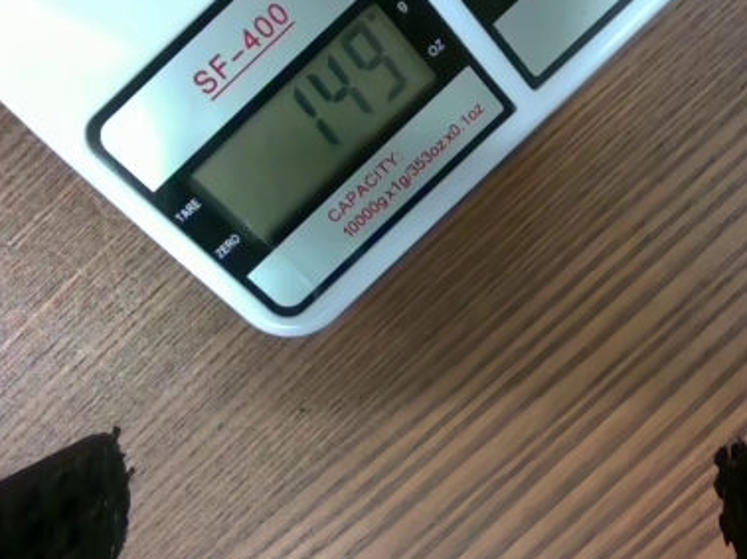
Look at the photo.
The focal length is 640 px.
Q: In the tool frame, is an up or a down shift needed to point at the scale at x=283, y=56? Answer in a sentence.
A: Go up.
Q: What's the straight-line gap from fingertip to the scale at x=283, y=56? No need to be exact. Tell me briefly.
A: Around 8 cm to the scale.
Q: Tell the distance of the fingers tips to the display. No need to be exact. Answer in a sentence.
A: It's 7 cm.
